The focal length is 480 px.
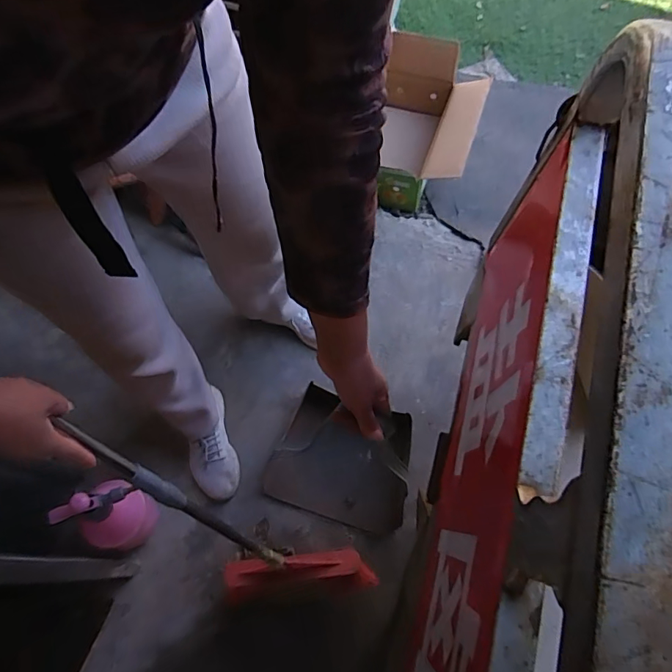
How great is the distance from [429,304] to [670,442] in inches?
42.52

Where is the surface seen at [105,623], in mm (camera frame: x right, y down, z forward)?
(-492, 612, 987)

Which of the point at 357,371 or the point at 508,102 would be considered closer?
the point at 357,371

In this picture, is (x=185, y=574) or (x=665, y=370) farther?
(x=185, y=574)

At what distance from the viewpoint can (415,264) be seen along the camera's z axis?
1362 mm

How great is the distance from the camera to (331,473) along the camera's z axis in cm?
110.4

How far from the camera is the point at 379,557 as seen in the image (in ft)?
3.385

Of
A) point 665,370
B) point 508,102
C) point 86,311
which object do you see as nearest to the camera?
point 665,370

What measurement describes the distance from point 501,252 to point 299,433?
0.659 meters

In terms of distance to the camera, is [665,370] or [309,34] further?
[309,34]

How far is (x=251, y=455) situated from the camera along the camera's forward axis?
1.133 m

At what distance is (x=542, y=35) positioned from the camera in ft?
5.827

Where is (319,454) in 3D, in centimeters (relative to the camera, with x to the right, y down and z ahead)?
(-3.9, 27.9, 111.4)

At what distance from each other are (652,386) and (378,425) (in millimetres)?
354

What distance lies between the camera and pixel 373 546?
104.9cm

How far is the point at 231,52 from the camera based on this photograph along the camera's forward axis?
567 millimetres

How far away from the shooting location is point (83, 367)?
43.53 inches

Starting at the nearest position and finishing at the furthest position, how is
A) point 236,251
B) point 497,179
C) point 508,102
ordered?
point 236,251 → point 497,179 → point 508,102

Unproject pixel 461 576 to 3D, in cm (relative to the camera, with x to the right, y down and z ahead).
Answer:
(11.5, 22.1, 43.6)

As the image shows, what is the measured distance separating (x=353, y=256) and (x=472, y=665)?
12.92 inches

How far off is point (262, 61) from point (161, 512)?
1019 millimetres

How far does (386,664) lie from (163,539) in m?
0.536

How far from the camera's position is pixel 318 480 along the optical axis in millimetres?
1091
